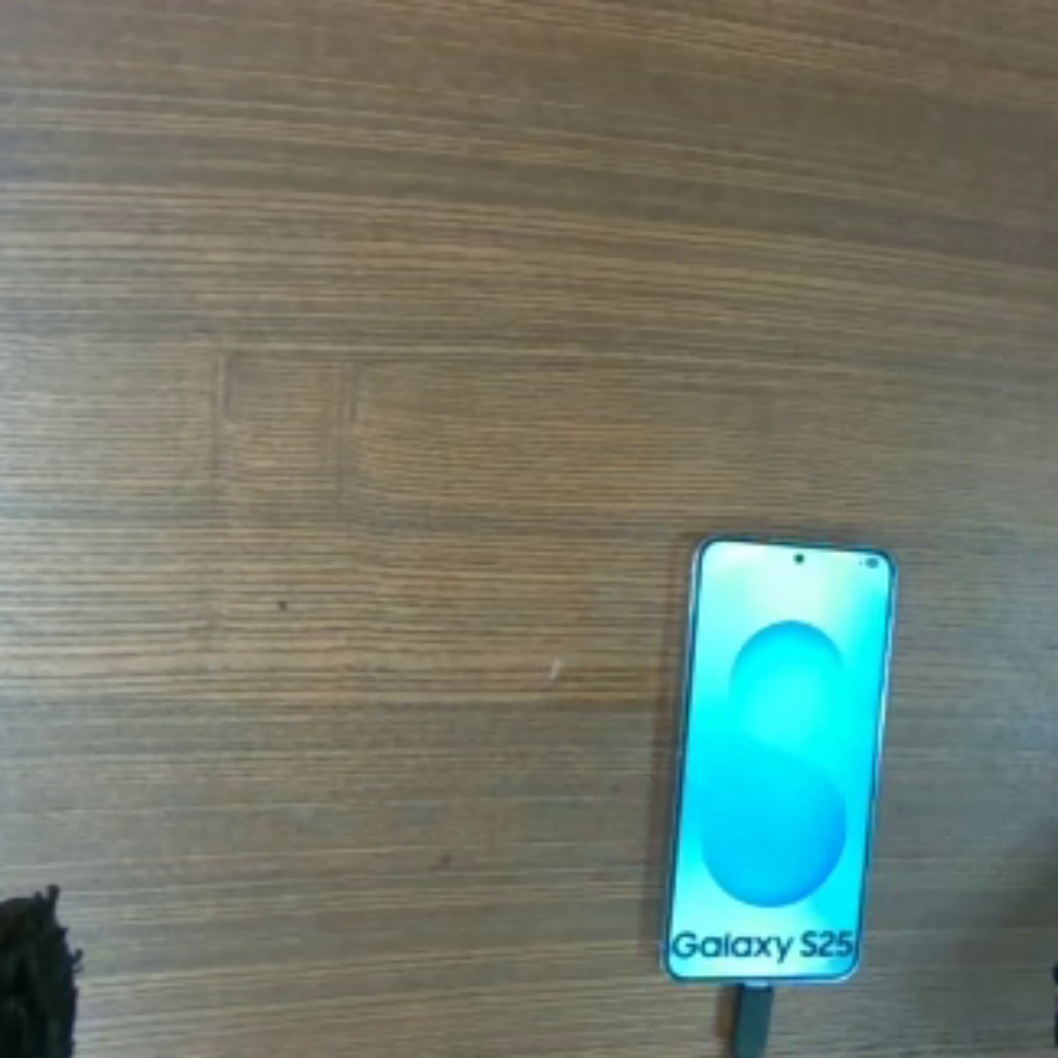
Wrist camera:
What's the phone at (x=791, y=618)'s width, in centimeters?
6.8 cm.

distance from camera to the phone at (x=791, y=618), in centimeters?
34.7 cm.

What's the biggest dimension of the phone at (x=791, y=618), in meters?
0.146 m.

